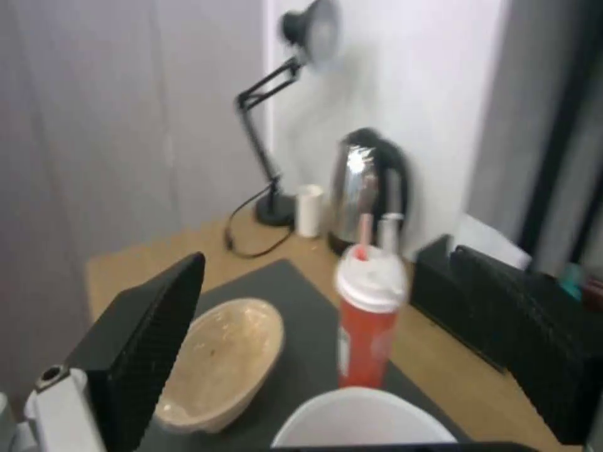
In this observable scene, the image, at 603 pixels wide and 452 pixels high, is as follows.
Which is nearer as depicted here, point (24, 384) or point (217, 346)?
point (217, 346)

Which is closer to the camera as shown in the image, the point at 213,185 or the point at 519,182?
the point at 519,182

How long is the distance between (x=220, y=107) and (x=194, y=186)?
25.7 centimetres

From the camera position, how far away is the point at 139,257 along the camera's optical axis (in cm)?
74.0

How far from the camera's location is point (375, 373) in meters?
0.401

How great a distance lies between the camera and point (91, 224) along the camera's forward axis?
1.105m

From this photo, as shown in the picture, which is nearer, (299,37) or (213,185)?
(299,37)

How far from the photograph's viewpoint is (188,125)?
1146 millimetres

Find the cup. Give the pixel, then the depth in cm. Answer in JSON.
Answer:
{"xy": [367, 313], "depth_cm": 35.8}

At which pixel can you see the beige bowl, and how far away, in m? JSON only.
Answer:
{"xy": [219, 360], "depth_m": 0.495}

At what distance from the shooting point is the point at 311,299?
656 millimetres

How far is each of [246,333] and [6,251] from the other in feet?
3.379

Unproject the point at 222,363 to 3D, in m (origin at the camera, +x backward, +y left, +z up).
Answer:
(-0.494, 0.132, -0.167)

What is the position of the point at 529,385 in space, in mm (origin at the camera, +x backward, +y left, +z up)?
(-86, -64, -34)

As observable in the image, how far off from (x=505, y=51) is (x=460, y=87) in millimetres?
85

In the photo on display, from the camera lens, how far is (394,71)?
73.7 cm

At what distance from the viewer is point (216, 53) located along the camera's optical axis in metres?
1.110

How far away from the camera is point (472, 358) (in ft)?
1.825

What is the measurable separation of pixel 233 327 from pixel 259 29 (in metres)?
0.934
